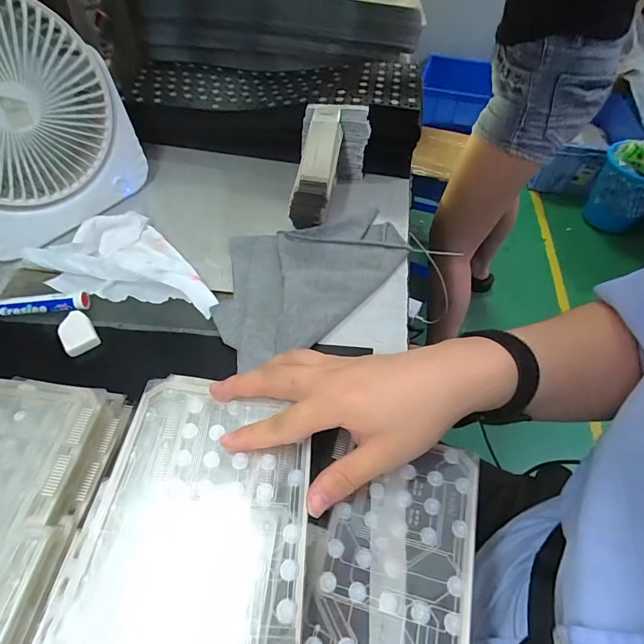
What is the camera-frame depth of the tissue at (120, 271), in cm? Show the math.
Edge pixels: (22, 258), (211, 292)
True span parallel to the image plane ~ 18.8 cm
Span in pixels = sqrt((211 - 22)**2 + (292 - 258)**2) = 192 px
Focal length ~ 410 px
Depth = focal length * true span / span in pixels = 410 * 18.8 / 192 = 40.1 cm
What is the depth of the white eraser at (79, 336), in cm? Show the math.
Edge pixels: (69, 312), (89, 351)
True span parallel to the image plane ~ 3.8 cm
Span in pixels = sqrt((89 - 69)**2 + (351 - 312)**2) = 44 px
Depth = focal length * true span / span in pixels = 410 * 3.8 / 44 = 35.4 cm
